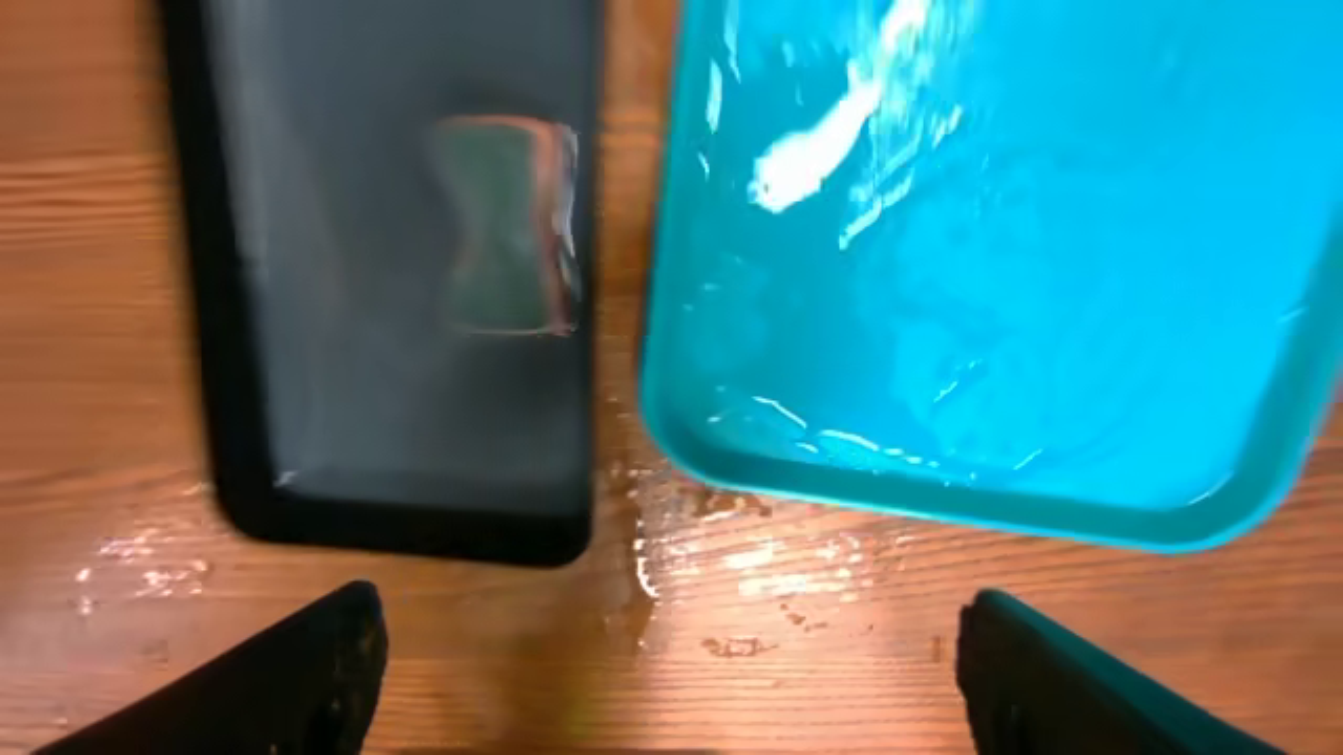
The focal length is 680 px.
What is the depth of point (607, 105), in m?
0.29
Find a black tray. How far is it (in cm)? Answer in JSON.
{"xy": [441, 464], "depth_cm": 34.7}
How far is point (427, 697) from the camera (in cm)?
39.7
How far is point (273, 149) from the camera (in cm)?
30.7
